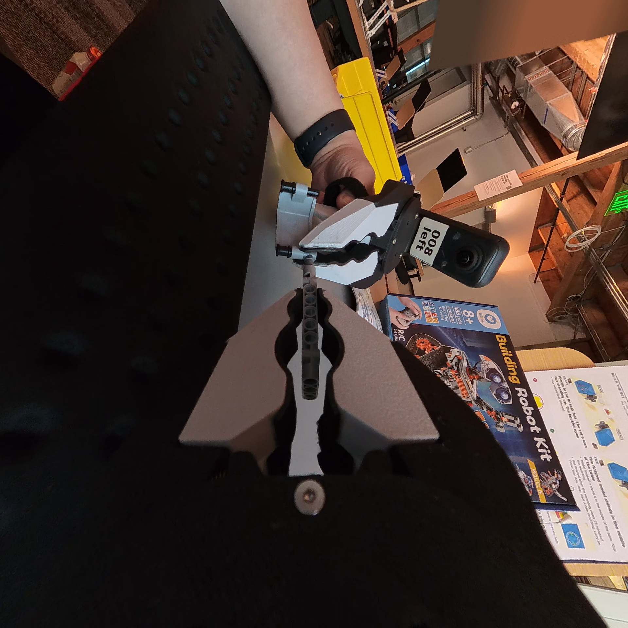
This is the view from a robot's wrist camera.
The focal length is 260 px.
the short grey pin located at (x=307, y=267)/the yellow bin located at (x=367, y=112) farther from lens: yellow bin
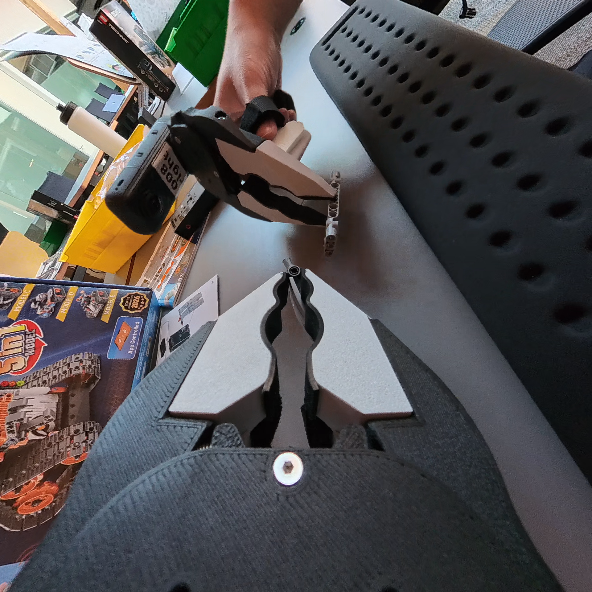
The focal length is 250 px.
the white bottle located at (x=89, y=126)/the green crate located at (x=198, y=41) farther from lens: white bottle
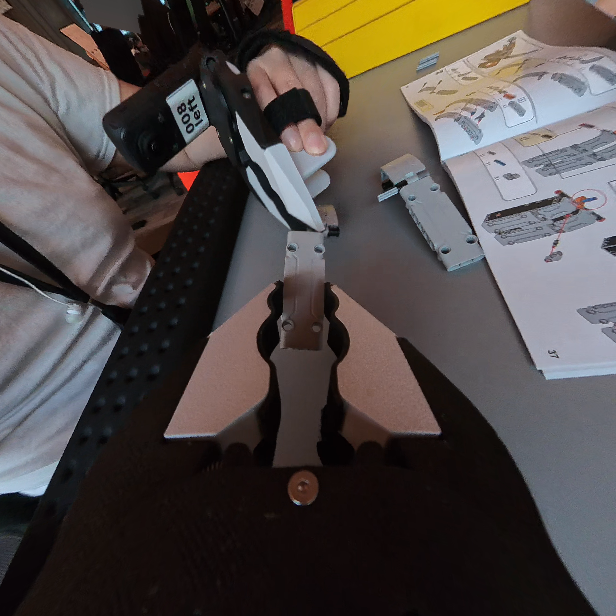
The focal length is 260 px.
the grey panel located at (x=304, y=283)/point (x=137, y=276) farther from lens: point (x=137, y=276)
